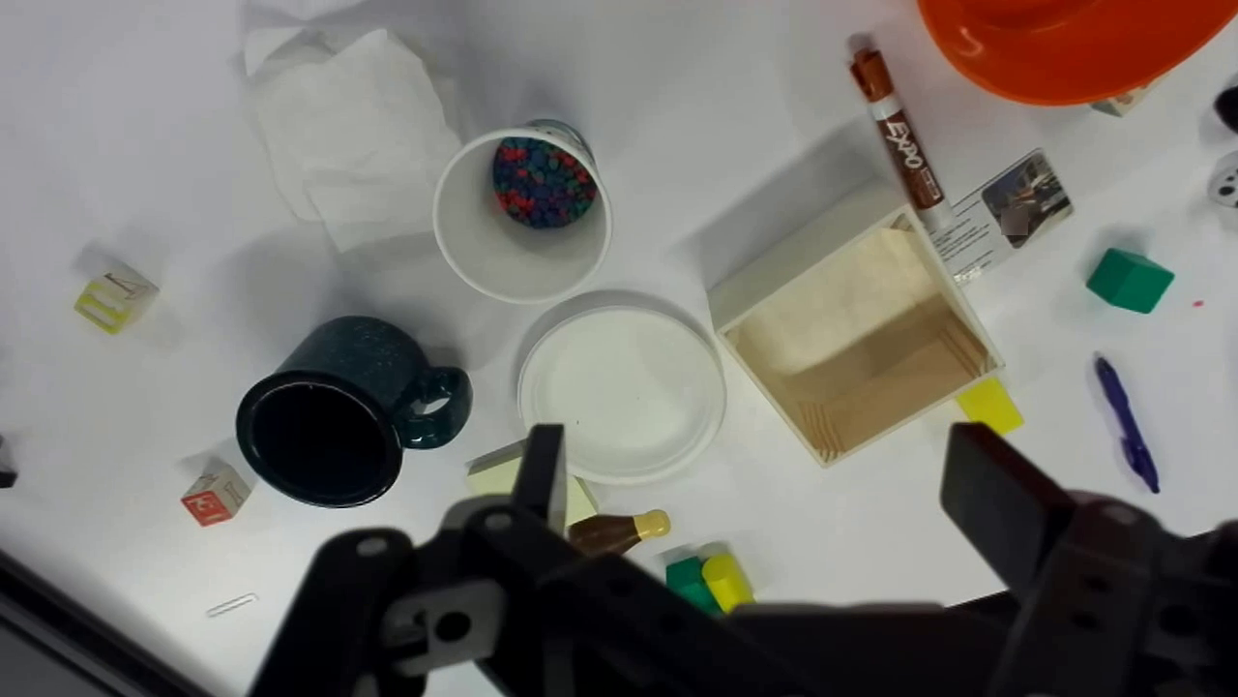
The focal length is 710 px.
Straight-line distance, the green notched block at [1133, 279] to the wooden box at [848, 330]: 0.171 metres.
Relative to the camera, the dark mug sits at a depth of 0.488 metres.
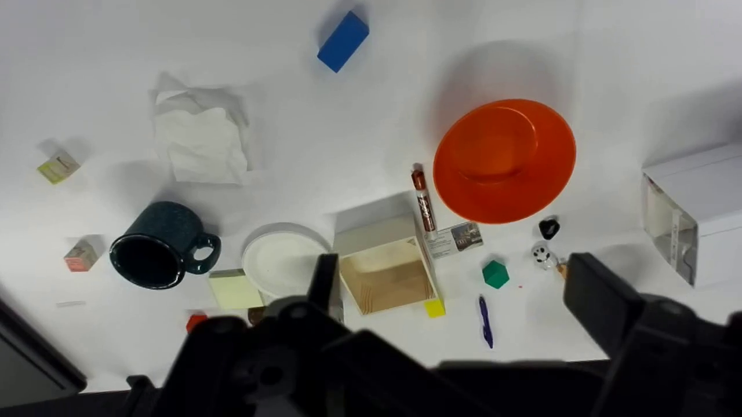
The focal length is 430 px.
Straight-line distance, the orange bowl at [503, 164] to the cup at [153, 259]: 0.530 metres.
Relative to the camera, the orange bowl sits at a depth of 0.589 metres.
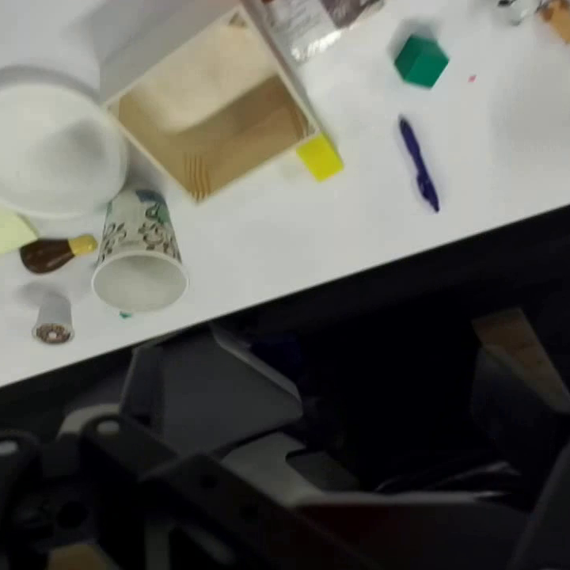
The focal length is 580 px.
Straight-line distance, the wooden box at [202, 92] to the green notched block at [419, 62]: 0.184 metres.
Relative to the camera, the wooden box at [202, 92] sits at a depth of 0.511 metres.
